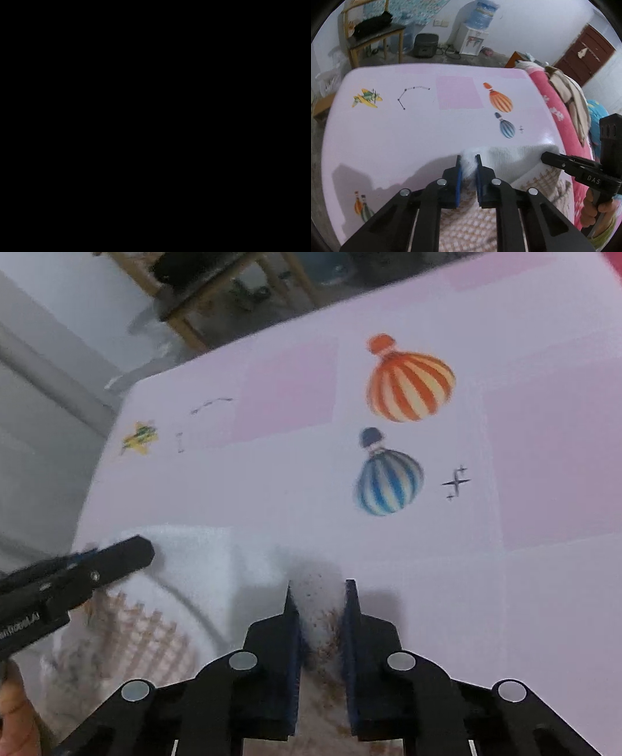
the point at column 36, row 441/the point at column 507, row 441 closer to camera: the point at column 507, row 441
the point at column 497, row 506 depth from viewpoint: 0.151 m
the point at column 411, row 699 depth value: 0.065 m
depth to the point at column 369, row 493: 0.194 m
camera range to the point at column 439, row 320: 0.216 m
the point at column 601, row 647 depth: 0.095 m
